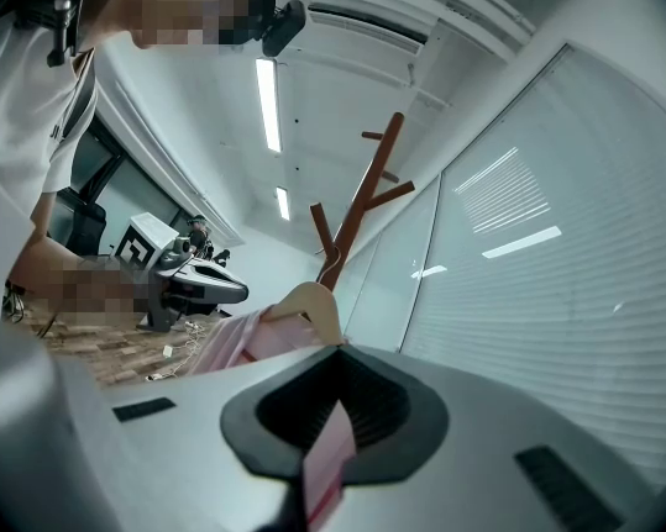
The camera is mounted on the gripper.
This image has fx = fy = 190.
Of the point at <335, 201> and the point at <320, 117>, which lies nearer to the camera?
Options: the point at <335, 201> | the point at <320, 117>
the point at <320, 117>
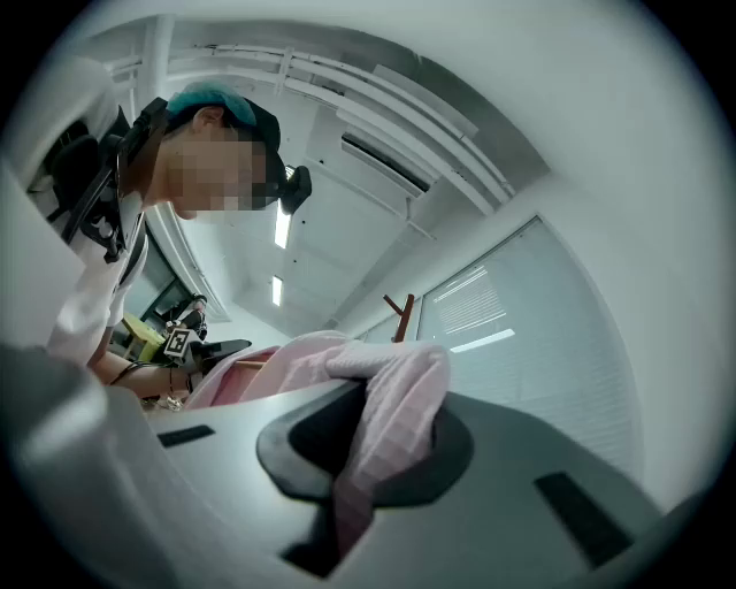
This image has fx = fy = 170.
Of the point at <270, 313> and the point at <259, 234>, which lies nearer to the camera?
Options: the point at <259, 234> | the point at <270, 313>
the point at <259, 234>
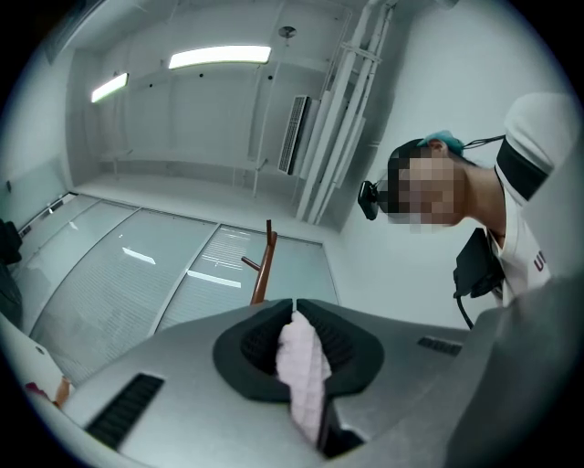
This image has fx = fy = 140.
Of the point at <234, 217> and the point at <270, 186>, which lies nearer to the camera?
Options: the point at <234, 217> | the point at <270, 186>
the point at <234, 217>
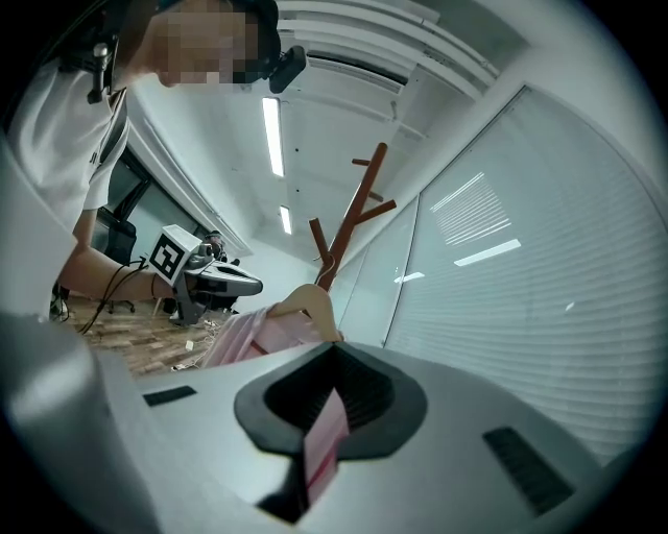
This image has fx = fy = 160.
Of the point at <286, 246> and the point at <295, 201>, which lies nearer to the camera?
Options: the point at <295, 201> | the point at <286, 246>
the point at <295, 201>
